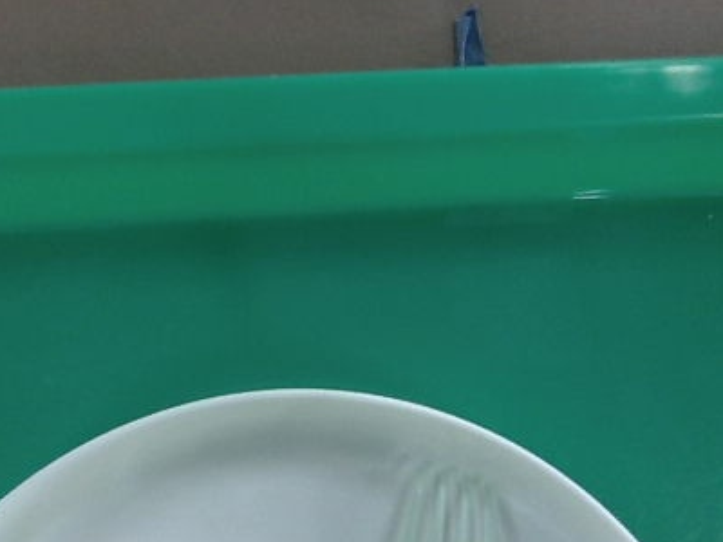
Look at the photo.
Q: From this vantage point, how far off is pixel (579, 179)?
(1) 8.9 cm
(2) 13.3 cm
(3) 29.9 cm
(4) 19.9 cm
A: 4
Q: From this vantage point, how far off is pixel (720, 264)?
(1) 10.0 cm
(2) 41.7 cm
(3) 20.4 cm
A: 3
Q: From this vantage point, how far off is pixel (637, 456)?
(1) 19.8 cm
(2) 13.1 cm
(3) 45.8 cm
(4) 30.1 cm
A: 1
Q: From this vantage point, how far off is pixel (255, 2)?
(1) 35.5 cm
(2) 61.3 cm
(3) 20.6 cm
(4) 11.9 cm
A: 3
